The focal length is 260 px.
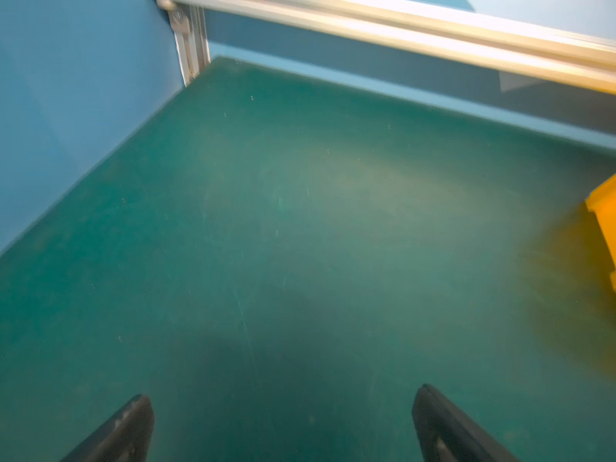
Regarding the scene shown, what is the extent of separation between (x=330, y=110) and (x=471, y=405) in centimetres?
30.2

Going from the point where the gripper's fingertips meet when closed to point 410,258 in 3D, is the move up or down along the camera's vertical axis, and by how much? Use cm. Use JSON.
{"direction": "up", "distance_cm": 3.5}

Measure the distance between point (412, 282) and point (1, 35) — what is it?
0.341 m

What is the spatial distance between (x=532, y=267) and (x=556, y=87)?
237mm

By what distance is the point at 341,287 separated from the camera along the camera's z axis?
0.190 m

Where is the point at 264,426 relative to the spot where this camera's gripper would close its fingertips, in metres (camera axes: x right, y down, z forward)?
(-0.012, 0.042, 0.042)

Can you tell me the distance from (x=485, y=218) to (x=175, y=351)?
0.917 feet

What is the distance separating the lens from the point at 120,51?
0.264 meters

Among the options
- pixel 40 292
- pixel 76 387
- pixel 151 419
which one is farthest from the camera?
pixel 40 292

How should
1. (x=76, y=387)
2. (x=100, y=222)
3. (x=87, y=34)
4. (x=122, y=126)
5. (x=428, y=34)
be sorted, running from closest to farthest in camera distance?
(x=76, y=387), (x=100, y=222), (x=87, y=34), (x=122, y=126), (x=428, y=34)

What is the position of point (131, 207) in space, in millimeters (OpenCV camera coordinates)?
(-147, -18, 200)

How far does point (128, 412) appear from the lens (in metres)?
0.070

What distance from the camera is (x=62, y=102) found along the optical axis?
21.2 centimetres

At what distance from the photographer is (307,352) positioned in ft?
0.521

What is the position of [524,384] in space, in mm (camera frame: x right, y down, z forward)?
(135, 91, 173)

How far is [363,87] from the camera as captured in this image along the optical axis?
0.377m

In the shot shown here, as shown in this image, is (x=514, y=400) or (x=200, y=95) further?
(x=200, y=95)

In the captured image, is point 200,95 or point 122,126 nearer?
point 122,126

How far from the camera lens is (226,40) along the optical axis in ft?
1.170

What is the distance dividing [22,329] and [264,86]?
335 mm

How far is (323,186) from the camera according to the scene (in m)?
0.251

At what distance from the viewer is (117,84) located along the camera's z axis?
0.265 metres

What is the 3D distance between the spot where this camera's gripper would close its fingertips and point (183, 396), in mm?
78

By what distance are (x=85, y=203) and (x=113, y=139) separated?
4.11 inches

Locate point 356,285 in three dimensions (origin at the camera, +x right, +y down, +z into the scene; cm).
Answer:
(3.4, 3.9, 19.3)

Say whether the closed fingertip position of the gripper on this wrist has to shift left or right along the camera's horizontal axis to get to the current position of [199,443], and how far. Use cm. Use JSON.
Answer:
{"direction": "left", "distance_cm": 4.5}

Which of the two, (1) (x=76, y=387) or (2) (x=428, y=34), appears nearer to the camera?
(1) (x=76, y=387)
